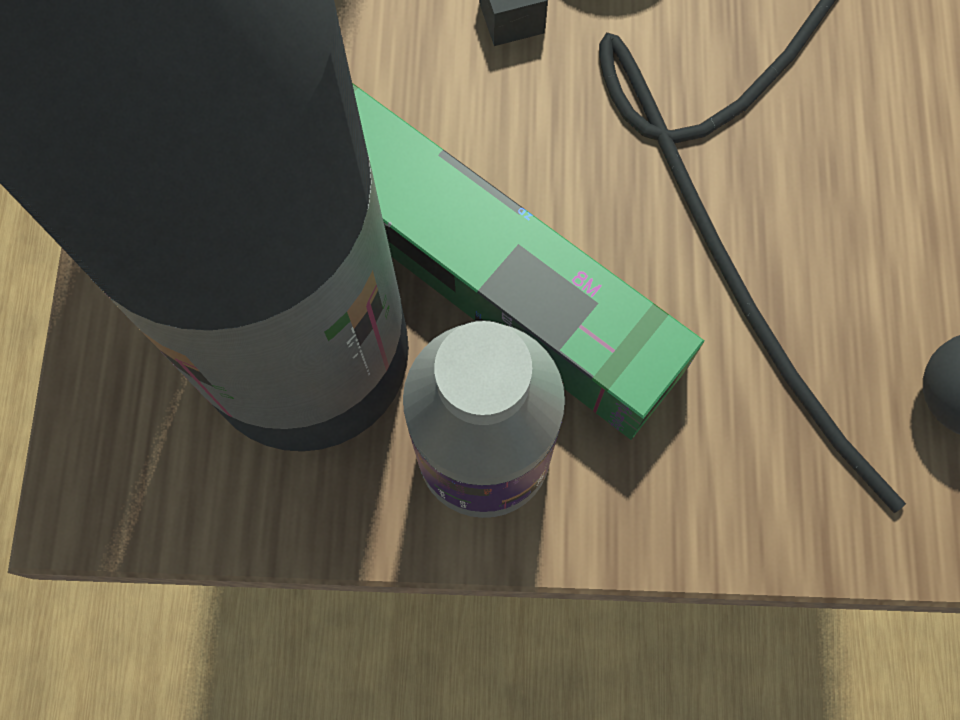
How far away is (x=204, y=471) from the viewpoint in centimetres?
43.9

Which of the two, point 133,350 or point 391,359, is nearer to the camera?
point 391,359

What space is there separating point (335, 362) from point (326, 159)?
11.4cm

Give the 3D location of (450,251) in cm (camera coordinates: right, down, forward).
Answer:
(-1.2, -4.3, 42.6)

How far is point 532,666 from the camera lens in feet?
4.193

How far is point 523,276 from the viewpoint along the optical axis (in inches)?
16.66

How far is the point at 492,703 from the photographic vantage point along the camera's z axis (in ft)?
4.153

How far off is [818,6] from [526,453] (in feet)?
0.926

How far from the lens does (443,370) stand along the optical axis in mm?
326

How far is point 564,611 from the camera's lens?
129.7 centimetres

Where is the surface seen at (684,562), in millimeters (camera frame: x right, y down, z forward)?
(82, 81, 427)

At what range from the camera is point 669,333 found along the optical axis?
416 millimetres

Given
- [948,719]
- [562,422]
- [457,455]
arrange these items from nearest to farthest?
[457,455]
[562,422]
[948,719]

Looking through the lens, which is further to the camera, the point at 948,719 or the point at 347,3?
the point at 948,719

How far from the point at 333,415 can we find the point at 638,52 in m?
0.229

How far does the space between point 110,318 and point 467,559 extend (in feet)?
0.608

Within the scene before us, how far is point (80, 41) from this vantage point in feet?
0.634
